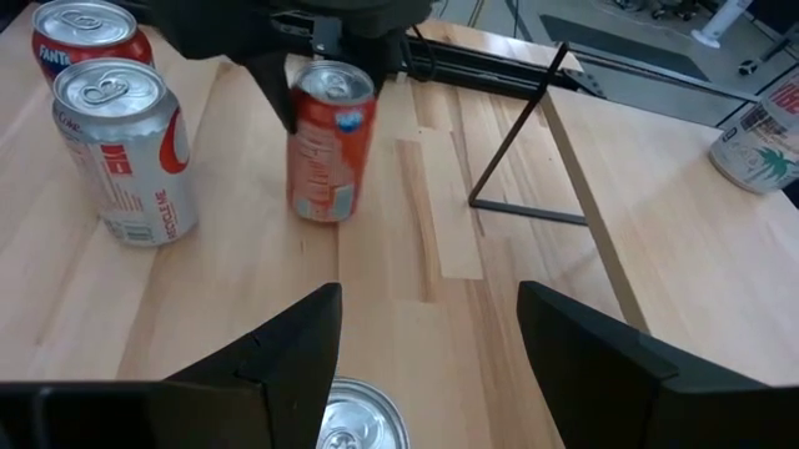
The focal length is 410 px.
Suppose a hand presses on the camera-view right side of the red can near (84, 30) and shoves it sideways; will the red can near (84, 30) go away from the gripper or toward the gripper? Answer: away from the gripper
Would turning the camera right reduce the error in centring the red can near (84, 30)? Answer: no
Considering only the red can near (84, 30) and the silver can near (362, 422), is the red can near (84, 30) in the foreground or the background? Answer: the background
